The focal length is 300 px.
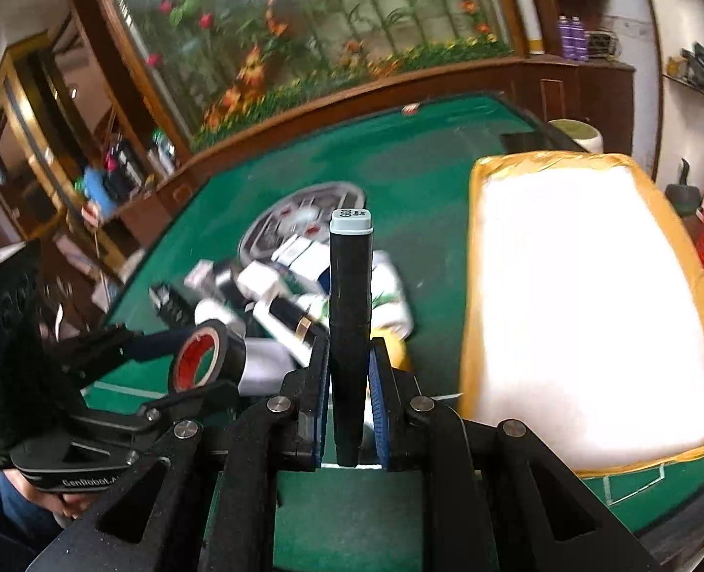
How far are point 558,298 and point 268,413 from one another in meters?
0.212

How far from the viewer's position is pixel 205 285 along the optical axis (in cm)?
31.3

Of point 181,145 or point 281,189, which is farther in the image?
point 181,145

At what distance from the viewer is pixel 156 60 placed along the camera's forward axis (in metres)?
1.012

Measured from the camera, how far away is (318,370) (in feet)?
0.313

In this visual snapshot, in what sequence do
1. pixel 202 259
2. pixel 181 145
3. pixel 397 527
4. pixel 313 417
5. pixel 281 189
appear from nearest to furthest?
pixel 313 417 → pixel 397 527 → pixel 202 259 → pixel 281 189 → pixel 181 145

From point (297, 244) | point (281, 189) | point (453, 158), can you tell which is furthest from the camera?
point (281, 189)

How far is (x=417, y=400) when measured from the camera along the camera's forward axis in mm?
82

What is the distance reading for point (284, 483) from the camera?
0.180 meters

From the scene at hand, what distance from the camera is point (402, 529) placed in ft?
0.452

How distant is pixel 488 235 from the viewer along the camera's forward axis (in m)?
0.261

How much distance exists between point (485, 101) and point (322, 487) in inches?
29.06

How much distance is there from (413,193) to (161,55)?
5.373 feet

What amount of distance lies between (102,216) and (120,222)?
157 millimetres

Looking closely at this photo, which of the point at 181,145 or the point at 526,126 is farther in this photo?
the point at 181,145

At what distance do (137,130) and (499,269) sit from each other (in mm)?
1911

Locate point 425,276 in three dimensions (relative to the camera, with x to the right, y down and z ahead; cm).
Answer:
(6.6, -0.8, 27.0)

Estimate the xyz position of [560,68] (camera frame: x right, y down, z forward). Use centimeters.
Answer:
(92.9, -94.1, 83.6)

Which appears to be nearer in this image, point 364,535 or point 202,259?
point 364,535

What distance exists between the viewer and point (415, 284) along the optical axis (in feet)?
0.879

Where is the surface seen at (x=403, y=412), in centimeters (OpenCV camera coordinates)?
(1.4, 3.5, 7.9)

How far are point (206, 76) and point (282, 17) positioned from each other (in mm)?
490

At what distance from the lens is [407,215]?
1.122 feet
